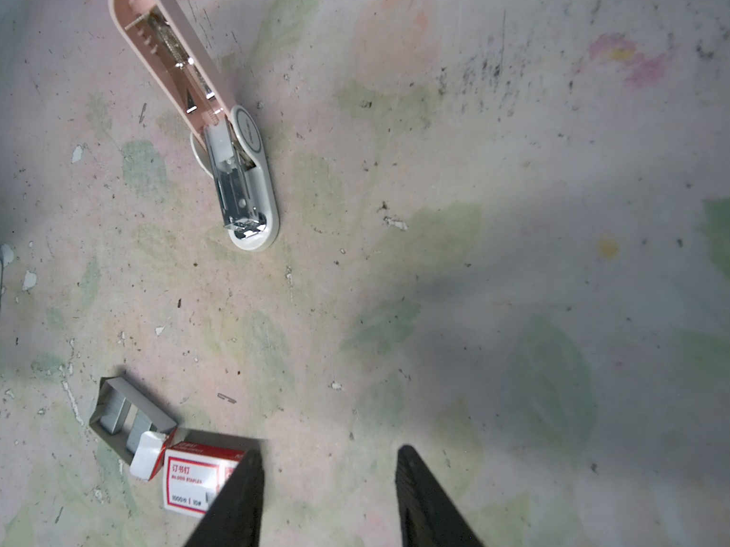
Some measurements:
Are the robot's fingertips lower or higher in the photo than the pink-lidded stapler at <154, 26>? The robot's fingertips are lower in the photo.
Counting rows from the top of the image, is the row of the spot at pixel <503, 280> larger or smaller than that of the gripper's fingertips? The row number is smaller for the spot at pixel <503, 280>.
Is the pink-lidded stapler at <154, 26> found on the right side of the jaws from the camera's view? Nope.
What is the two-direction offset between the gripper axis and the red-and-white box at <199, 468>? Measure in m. Shift 0.064 metres to the left and 0.067 metres down.
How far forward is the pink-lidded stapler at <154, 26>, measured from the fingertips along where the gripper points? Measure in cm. Around 10.0 centimetres forward.
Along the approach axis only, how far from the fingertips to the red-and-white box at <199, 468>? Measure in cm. Something like 4.6 centimetres.
